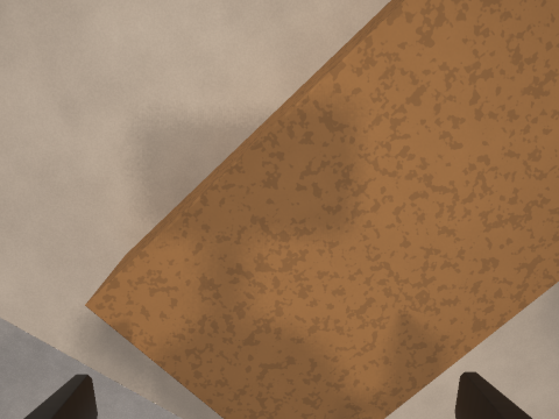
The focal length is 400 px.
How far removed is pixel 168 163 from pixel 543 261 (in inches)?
6.03

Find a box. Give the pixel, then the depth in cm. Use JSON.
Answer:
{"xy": [396, 207], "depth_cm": 13.9}

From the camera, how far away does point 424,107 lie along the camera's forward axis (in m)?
0.131

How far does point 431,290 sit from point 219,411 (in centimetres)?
9.2

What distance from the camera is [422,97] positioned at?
130 mm

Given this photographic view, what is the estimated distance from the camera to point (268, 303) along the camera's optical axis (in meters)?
0.144

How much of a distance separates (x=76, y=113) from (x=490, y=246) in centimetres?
17.2

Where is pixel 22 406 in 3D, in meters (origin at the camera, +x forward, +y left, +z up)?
(1.202, 0.769, -0.591)

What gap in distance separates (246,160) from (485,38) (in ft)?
0.274

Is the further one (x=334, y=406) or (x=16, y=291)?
(x=16, y=291)

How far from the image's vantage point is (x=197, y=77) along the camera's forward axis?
170 mm

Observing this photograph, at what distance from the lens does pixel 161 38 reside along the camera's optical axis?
165mm

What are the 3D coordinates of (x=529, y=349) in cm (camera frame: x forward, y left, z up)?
(21.8, -13.3, -7.5)

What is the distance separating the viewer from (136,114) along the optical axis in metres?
0.172

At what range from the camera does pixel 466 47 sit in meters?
0.127

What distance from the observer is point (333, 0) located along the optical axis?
166 mm

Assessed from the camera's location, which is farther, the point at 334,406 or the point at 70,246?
the point at 70,246
